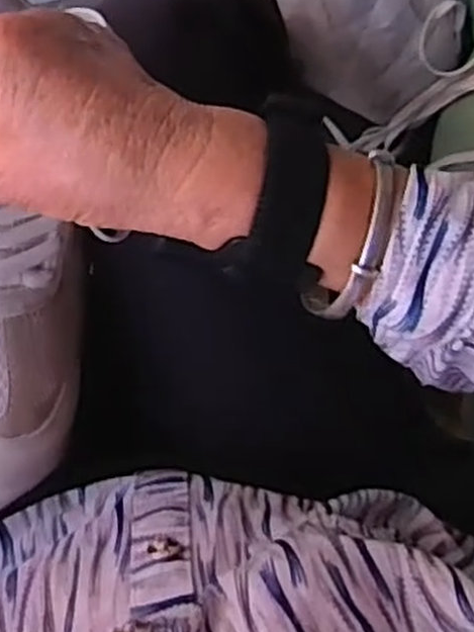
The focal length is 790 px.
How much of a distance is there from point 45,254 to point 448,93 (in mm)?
478

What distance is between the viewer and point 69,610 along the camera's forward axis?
0.307m

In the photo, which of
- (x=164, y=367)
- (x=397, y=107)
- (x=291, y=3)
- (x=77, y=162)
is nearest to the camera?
(x=77, y=162)

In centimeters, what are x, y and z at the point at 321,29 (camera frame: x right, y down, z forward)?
(7.6, -25.1, 67.8)

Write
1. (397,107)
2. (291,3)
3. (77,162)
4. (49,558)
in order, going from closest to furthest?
(77,162)
(49,558)
(291,3)
(397,107)

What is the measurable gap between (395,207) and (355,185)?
0.015m

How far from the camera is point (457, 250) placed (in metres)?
0.268

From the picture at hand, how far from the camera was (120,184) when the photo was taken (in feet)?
0.843

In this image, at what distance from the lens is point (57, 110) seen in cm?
24.9

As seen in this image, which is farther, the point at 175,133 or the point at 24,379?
the point at 24,379

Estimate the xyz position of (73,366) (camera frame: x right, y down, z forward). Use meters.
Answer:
(-0.084, 0.025, 0.408)

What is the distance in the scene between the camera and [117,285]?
41.5 cm

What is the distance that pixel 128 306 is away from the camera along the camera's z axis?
417 mm

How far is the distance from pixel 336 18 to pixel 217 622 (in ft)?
1.771

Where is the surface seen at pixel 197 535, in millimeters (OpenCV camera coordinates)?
(-17, 83, 327)

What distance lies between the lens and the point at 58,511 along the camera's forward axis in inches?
14.38

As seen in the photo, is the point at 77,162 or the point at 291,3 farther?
the point at 291,3

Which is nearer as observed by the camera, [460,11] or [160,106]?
[160,106]

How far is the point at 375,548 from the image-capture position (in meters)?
0.305

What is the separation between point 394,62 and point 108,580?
0.541 meters

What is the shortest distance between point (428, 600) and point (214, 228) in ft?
0.455

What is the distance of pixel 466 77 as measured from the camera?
679 millimetres

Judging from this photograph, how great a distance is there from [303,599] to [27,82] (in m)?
0.190
